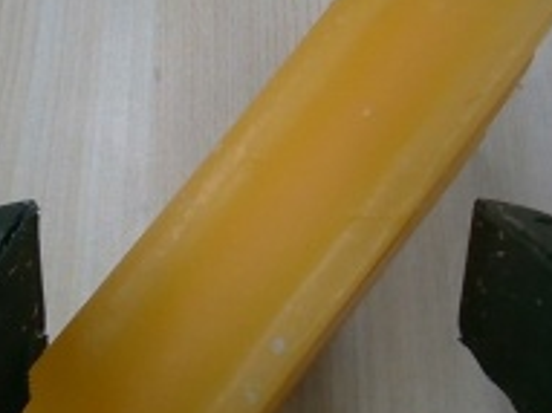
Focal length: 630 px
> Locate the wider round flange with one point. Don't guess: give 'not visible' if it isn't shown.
not visible
> The orange block @ (296, 267) is how far from the camera in cm? A rough figure will do. Answer in a sentence. Don't guess: give 'not visible' if it isn't shown.
The camera is separated from the orange block @ (296, 267) by 9 centimetres.
> Estimate the true distance between point (183, 197) and point (290, 290). Answer in cm. A rough figure will do. Tell me briefly.
Point (183, 197) and point (290, 290) sit about 2 centimetres from each other.
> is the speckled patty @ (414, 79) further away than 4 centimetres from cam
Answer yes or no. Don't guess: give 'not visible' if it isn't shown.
not visible
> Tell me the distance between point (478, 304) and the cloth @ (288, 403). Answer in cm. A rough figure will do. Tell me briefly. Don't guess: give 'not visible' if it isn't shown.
not visible
